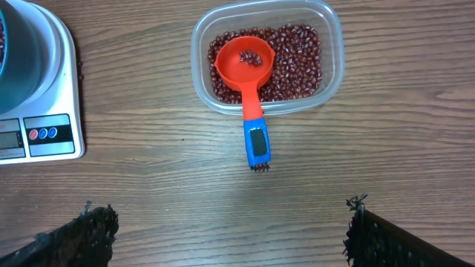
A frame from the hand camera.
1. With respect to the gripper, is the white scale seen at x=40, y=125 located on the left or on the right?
Left, that's it.
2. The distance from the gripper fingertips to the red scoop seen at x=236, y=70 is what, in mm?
The fingertips are 228 mm from the red scoop seen at x=236, y=70.
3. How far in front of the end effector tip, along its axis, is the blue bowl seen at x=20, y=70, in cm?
Around 19.5 cm to go.
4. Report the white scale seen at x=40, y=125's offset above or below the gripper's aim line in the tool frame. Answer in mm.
The TCP, moving up or down in the gripper's frame to center on the white scale seen at x=40, y=125, needs to go 57 mm down.
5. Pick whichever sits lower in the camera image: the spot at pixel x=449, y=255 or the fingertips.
In the camera image, the spot at pixel x=449, y=255 appears lower than the fingertips.
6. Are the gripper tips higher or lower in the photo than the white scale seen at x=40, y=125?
In the photo, the gripper tips appear lower than the white scale seen at x=40, y=125.
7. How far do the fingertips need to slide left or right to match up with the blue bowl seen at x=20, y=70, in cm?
23.9 cm to the left.
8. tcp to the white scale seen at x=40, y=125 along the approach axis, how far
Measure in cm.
Around 22.8 cm forward.
